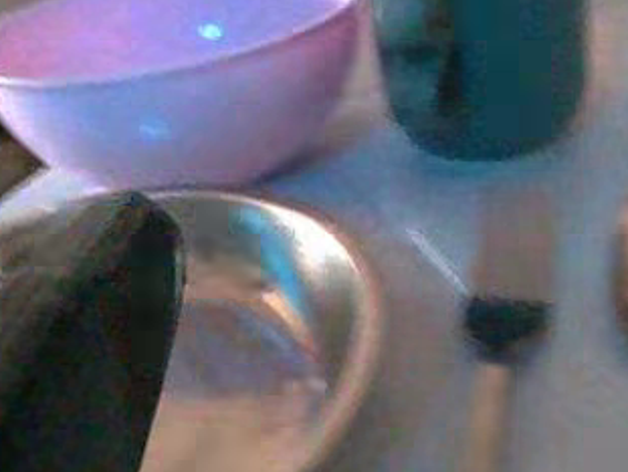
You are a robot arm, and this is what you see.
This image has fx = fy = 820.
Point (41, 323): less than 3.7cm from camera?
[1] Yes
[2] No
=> [2] No
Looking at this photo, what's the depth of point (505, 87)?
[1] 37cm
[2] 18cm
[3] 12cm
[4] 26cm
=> [4] 26cm
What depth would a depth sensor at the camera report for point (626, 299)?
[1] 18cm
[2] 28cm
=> [1] 18cm
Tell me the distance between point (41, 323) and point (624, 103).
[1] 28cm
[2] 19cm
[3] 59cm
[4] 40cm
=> [1] 28cm
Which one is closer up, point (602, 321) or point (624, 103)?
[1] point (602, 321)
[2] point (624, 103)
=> [1] point (602, 321)
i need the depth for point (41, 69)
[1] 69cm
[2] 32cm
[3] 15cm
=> [2] 32cm
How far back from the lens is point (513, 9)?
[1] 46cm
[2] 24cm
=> [2] 24cm
